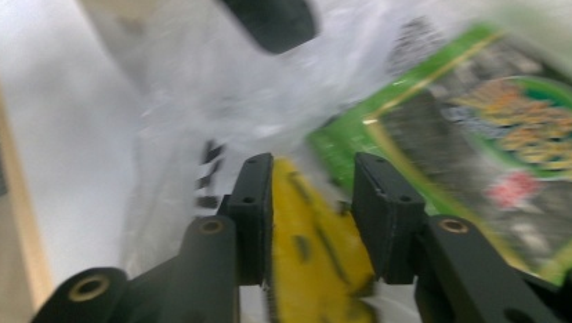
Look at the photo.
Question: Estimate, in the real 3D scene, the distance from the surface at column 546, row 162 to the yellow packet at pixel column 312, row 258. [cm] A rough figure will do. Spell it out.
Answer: ten centimetres

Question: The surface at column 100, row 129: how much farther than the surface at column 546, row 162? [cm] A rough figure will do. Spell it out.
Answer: seven centimetres

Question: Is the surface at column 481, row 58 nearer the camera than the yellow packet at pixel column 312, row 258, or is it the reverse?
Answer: the yellow packet at pixel column 312, row 258

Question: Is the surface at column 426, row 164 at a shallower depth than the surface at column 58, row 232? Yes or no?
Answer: yes

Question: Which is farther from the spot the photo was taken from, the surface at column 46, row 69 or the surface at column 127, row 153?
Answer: the surface at column 46, row 69

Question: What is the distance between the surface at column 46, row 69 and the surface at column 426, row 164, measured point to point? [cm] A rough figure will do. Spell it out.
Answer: twenty-seven centimetres

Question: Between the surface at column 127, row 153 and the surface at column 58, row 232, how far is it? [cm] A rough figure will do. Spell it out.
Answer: six centimetres

